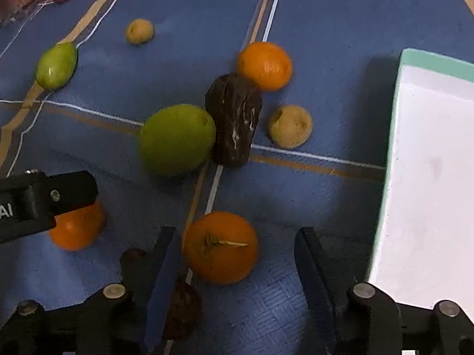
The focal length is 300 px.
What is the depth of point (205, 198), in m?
0.17
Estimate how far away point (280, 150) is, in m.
0.18
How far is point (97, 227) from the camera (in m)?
0.16
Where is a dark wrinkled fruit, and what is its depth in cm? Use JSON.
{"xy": [235, 121], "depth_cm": 16.4}
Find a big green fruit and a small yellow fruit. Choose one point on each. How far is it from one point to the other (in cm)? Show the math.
Big green fruit: pixel (176, 140), depth ≈ 15.7 cm
Small yellow fruit: pixel (288, 127), depth ≈ 16.6 cm
Gap across the image ≈ 6.2 cm
Depth gap = 16.6 − 15.7 = 0.9 cm
Straight-line distance = √(gap across the image² + depth gap²) = √(6.2² + 0.9²) = 6.3 cm
